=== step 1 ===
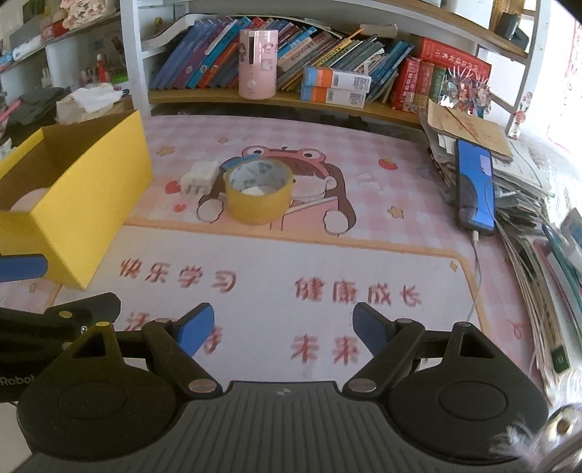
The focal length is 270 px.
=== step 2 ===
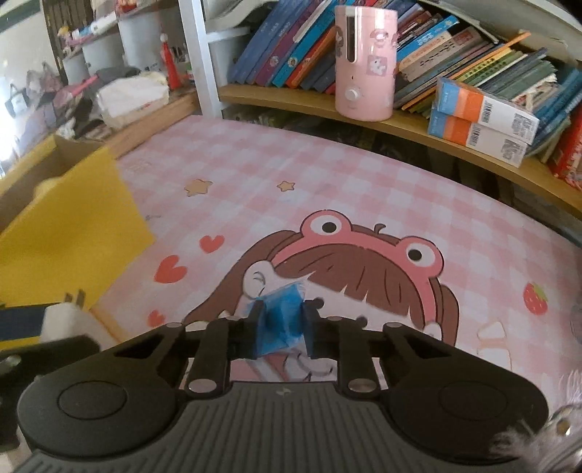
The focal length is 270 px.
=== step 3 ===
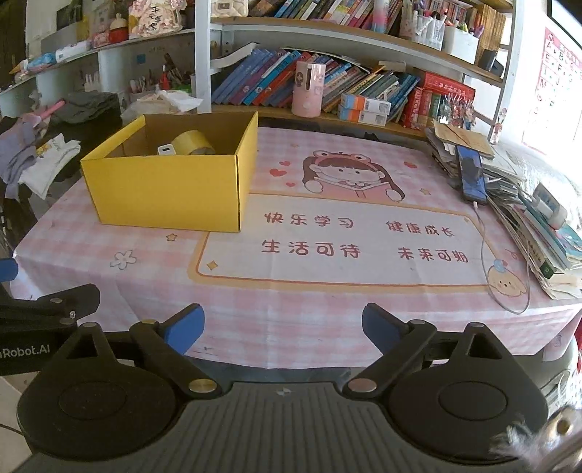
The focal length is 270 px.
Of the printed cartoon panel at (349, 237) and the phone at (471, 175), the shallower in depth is the printed cartoon panel.
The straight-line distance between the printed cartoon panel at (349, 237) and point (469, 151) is 46.8 centimetres.
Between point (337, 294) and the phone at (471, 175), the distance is 49.4 centimetres.
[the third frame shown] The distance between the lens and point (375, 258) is 36.6 centimetres.
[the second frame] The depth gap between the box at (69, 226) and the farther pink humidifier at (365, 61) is 9.8 centimetres.
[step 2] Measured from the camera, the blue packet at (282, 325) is 13.2 centimetres away.
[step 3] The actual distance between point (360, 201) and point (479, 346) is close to 42.4 centimetres.
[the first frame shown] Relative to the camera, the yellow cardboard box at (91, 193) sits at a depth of 24.3 centimetres.
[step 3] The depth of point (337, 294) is 31.5 centimetres.
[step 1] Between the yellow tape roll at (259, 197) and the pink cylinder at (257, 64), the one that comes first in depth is the yellow tape roll.
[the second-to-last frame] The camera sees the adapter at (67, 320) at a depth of 10.3 centimetres.
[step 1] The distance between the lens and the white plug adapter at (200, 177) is 34.9 centimetres.
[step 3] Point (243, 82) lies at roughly 73.3 centimetres from the camera.
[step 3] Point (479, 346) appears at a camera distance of 6.9 centimetres.
